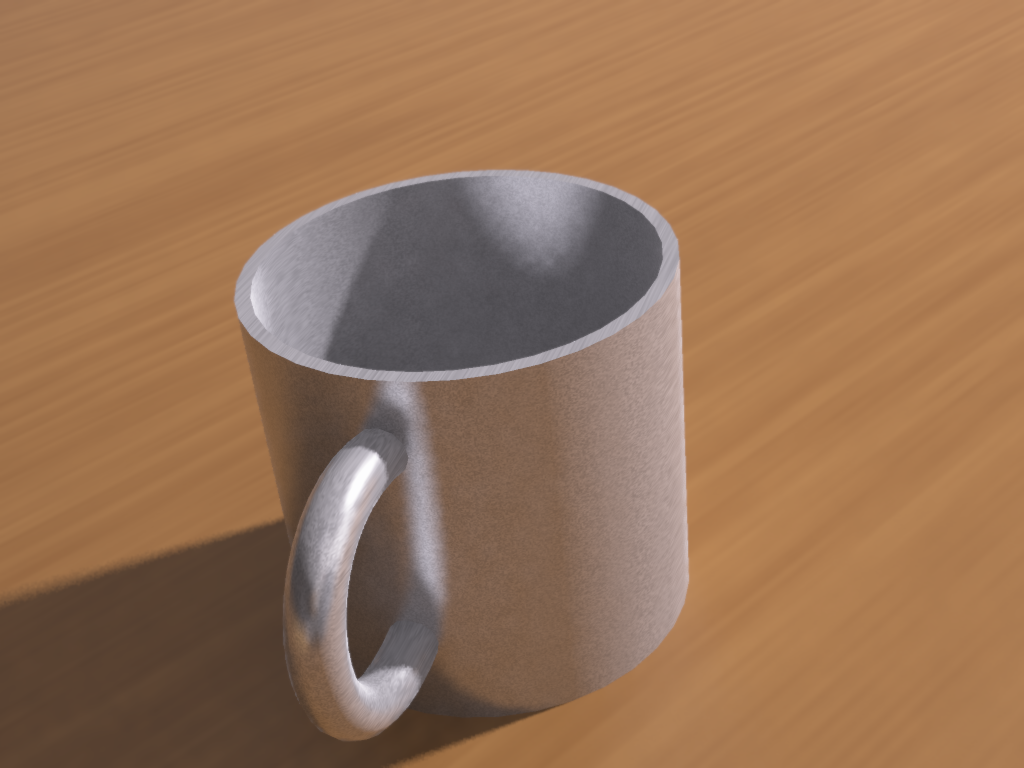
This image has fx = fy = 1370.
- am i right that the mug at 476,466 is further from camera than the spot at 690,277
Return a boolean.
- false
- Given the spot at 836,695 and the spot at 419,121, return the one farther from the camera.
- That would be the spot at 419,121.
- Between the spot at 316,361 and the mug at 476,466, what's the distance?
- Straight line: 3.2 centimetres.
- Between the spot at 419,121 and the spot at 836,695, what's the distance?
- Roughly 32.8 centimetres in a straight line.
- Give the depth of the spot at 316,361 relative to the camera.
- Around 23.2 centimetres.
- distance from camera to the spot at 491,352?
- Looks like 31.4 centimetres.
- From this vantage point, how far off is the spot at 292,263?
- Its depth is about 27.8 centimetres.
